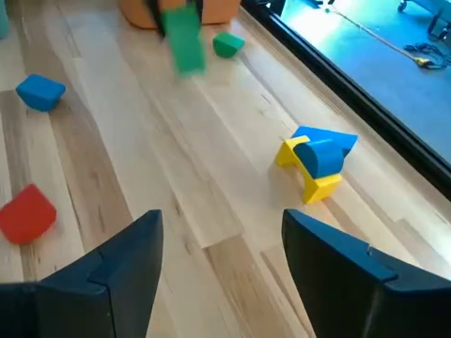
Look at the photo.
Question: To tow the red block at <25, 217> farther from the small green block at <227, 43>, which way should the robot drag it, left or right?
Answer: left

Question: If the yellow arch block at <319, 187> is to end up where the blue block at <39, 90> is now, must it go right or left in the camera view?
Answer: left

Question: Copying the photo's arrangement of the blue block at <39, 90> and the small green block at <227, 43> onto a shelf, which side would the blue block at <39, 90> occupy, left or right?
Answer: left

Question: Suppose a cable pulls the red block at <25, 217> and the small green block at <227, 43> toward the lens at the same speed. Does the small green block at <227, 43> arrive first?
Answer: no

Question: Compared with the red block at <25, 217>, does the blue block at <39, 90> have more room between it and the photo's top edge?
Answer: no

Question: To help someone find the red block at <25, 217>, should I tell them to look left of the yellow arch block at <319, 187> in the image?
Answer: yes

